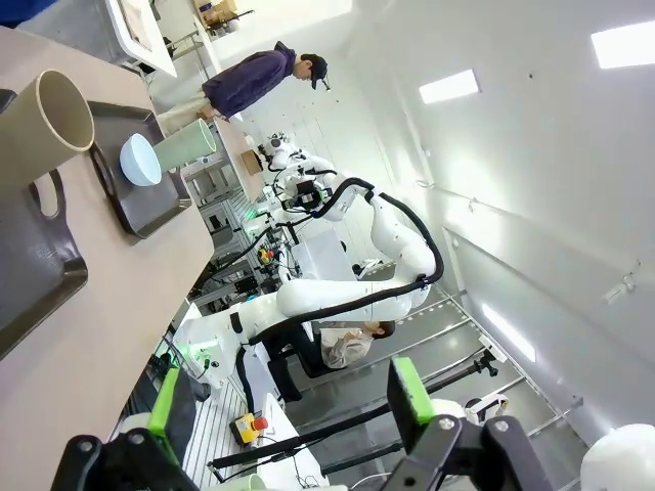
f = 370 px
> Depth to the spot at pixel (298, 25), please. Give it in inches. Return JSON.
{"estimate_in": 156.4}
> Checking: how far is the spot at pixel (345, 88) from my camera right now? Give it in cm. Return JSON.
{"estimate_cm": 504.6}
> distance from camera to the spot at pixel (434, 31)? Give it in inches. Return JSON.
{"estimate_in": 109.9}
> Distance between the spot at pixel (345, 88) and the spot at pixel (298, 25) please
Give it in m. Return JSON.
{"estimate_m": 1.313}
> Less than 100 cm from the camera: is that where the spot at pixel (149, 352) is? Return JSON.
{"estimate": true}
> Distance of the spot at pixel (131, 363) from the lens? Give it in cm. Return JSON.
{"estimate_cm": 48.2}
